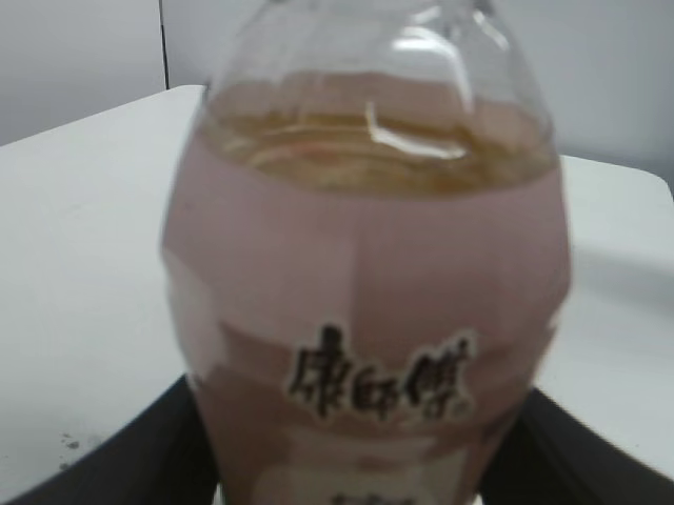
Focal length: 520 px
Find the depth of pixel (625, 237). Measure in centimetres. 43.1 centimetres
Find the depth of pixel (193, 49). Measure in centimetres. 68.0 centimetres
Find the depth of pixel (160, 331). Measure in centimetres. 30.8 centimetres
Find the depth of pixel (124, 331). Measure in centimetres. 30.5 centimetres
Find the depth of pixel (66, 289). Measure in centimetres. 33.2 centimetres
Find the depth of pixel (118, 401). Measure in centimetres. 26.3 centimetres
